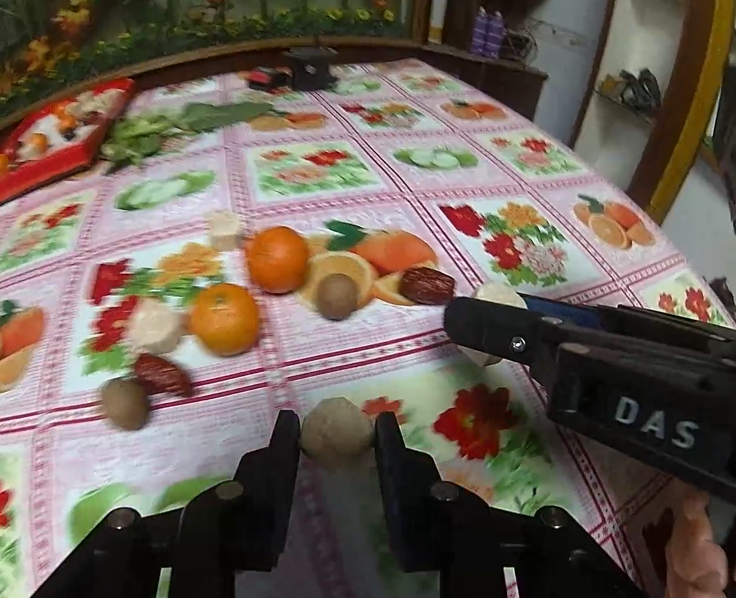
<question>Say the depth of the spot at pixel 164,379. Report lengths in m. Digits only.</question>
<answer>0.128</answer>
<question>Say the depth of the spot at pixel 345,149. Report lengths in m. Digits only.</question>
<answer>0.307</answer>
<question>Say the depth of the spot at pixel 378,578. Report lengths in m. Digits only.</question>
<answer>0.097</answer>
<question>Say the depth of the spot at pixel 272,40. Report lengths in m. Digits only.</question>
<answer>0.958</answer>
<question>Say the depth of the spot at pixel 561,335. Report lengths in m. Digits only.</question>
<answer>0.087</answer>
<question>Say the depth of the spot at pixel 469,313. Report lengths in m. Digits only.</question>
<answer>0.130</answer>
